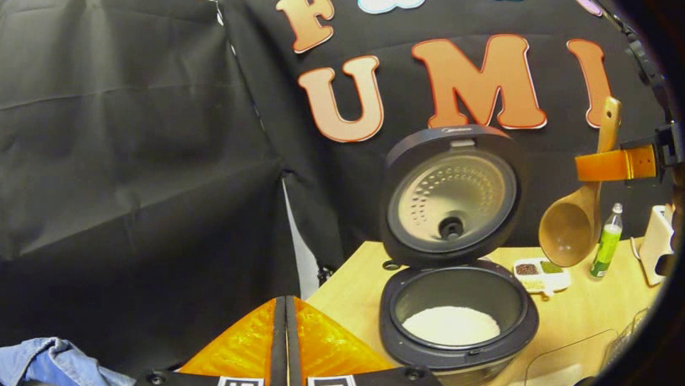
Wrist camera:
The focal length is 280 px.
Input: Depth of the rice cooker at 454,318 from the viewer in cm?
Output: 44 centimeters
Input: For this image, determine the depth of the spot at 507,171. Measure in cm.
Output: 33 centimeters
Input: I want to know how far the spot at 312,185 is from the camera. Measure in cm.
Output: 119 centimeters
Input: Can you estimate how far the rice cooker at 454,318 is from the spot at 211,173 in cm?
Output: 84 centimeters
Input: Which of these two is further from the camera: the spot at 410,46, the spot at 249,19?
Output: the spot at 249,19
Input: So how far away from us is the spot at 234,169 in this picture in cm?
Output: 92 centimeters
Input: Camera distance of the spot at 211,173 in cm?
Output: 82 centimeters
